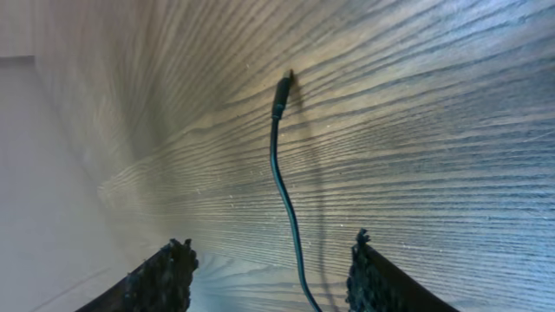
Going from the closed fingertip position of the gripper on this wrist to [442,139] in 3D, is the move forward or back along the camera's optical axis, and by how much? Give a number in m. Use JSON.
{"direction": "forward", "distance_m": 0.042}

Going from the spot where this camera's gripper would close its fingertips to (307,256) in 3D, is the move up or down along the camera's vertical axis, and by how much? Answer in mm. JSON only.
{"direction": "down", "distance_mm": 53}

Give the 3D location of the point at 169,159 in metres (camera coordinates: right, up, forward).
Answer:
(-0.138, -0.007, 0.368)

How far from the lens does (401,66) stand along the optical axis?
137 mm

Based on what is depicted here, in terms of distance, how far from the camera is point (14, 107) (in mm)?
749

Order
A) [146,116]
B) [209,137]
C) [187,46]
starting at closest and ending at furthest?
[187,46]
[209,137]
[146,116]

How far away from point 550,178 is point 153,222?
552 mm

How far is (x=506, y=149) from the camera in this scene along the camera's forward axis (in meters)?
0.121

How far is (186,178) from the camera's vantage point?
354mm

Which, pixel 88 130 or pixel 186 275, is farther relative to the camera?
pixel 88 130

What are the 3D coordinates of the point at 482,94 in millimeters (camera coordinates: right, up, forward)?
(89, 26, 119)

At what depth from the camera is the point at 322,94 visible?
174 mm

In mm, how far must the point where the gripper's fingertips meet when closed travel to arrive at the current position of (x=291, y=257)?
176

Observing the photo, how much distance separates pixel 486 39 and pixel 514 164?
55 millimetres

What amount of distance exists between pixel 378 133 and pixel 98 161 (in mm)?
693

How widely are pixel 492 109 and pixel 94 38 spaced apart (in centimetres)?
47.8

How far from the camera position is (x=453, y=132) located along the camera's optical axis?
0.132 m

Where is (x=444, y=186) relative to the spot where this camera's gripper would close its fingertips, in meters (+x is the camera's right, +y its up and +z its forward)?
(0.087, 0.018, 0.049)

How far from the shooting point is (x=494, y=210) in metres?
0.132

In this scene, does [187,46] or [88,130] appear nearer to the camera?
[187,46]

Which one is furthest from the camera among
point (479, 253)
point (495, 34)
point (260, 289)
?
point (260, 289)

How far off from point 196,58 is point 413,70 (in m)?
0.184

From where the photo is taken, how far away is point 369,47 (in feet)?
0.473

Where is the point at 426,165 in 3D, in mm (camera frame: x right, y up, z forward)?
(79, -6, 147)

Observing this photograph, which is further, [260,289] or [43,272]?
[43,272]

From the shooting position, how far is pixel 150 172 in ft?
1.427

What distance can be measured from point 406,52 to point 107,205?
848 millimetres
